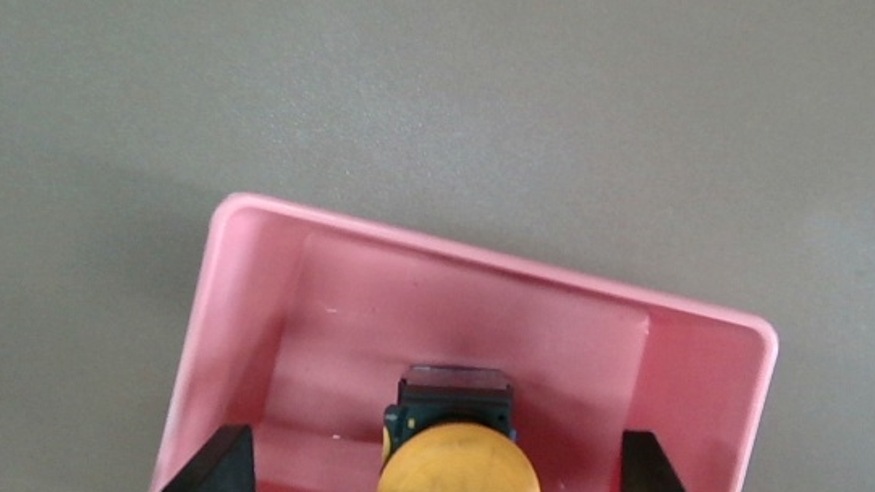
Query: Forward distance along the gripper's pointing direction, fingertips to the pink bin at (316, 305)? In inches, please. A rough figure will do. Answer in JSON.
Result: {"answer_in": 2}
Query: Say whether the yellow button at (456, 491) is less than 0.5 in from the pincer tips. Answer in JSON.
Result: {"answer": false}
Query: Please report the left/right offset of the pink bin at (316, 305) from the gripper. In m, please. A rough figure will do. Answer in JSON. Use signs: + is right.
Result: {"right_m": -0.05}
